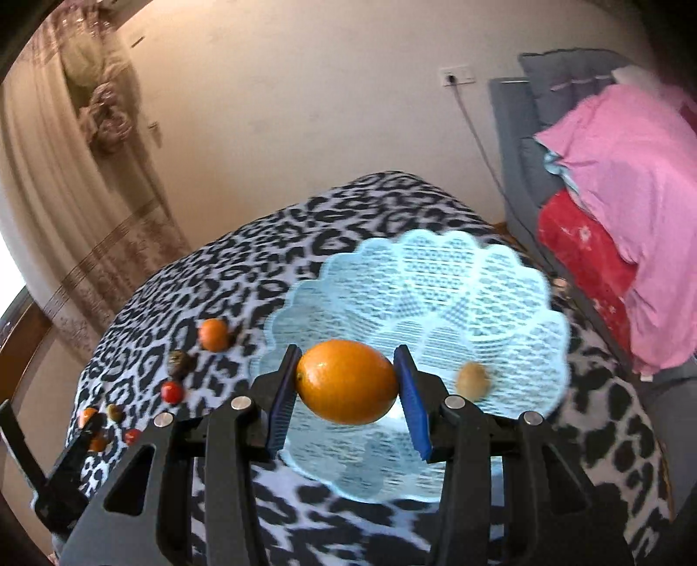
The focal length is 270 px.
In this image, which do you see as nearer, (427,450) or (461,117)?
(427,450)

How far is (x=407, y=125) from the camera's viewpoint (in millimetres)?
1009

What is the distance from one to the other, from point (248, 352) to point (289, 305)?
3.64 inches

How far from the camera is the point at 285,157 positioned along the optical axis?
1068 mm

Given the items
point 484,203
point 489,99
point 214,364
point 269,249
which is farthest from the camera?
point 484,203

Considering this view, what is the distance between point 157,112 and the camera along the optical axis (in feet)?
2.72

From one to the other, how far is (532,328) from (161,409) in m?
0.39

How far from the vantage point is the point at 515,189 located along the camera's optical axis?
1.07 metres

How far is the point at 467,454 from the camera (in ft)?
0.17

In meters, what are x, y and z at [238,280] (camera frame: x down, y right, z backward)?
(-0.009, -0.164, -0.389)

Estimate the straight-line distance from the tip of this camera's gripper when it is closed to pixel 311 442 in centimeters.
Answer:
7.2

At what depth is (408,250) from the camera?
242 millimetres

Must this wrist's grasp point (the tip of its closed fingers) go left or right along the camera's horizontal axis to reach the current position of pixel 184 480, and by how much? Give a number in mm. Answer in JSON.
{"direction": "left", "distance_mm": 45}

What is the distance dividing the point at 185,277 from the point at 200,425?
0.49 m

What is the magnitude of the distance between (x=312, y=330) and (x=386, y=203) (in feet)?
0.88

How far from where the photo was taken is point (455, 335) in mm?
209

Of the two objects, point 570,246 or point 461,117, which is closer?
point 570,246

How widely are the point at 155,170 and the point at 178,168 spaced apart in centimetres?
15.0

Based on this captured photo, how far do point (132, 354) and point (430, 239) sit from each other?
483 mm

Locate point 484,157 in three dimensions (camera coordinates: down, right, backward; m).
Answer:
(-0.635, 0.690, -1.088)

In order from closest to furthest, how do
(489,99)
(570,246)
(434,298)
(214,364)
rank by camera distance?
(434,298) < (214,364) < (570,246) < (489,99)

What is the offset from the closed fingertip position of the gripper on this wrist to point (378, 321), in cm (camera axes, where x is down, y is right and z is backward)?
(-0.3, 3.0, -11.6)

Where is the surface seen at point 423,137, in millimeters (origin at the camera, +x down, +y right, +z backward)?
(-668, 352, -1040)

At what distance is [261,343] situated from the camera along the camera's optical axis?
276mm

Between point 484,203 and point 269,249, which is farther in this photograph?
point 484,203

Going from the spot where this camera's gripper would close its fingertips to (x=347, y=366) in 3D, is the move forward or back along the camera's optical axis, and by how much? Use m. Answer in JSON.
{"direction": "back", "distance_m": 0.034}

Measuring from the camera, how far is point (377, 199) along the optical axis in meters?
0.43
